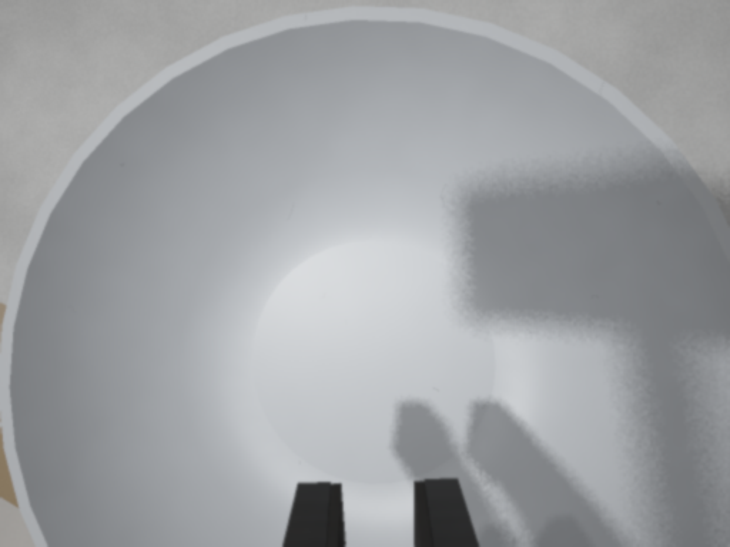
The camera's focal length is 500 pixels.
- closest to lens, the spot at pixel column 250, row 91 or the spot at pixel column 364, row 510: The spot at pixel column 250, row 91.
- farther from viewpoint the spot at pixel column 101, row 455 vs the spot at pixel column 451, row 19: The spot at pixel column 101, row 455.
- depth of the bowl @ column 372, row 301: 15 cm.
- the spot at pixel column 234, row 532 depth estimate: 15 cm.
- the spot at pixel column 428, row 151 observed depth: 14 cm.
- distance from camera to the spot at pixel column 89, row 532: 13 cm.
